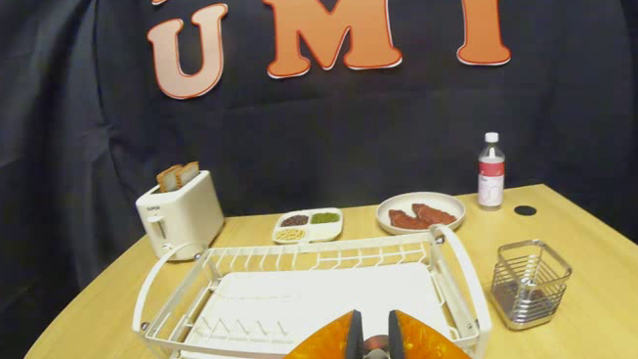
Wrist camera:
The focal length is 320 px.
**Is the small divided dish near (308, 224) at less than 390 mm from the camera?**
Nope

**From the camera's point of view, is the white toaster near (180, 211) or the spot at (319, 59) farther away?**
The spot at (319, 59)

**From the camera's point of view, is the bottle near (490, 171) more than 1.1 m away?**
Nope

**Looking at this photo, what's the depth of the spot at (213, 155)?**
89.3 cm

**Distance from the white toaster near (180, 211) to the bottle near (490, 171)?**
63.5 cm

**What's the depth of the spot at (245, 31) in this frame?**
75.7 cm

